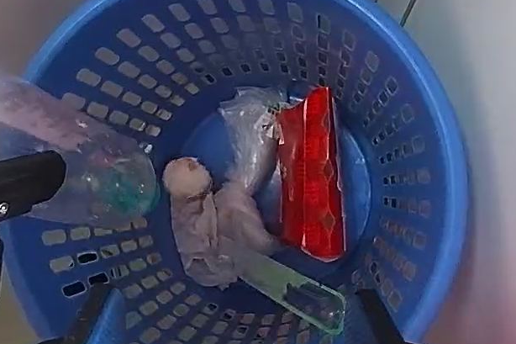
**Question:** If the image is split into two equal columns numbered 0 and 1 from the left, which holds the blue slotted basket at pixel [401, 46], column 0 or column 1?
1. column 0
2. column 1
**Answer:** 2

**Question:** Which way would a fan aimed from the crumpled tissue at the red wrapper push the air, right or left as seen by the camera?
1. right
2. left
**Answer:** 1

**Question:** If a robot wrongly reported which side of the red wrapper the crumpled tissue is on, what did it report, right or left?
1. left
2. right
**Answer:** 2

